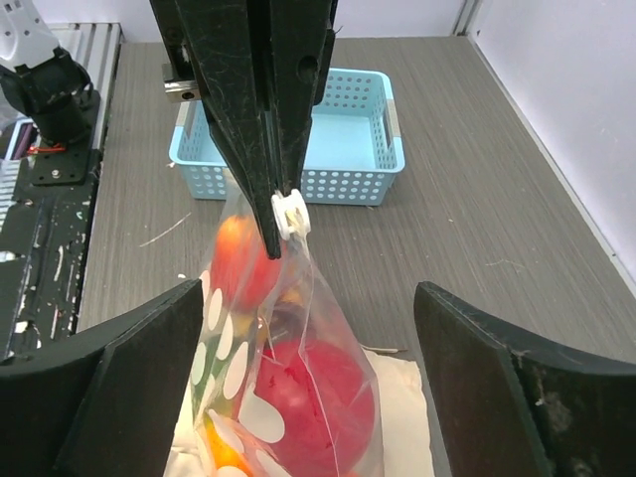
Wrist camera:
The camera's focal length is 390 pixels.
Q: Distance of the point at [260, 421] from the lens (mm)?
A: Roughly 194 millimeters.
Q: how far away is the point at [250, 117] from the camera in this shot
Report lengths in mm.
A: Roughly 146 millimeters.
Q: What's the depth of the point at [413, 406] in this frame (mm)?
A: Roughly 406 millimeters.
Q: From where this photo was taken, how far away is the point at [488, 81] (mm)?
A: Roughly 751 millimeters.
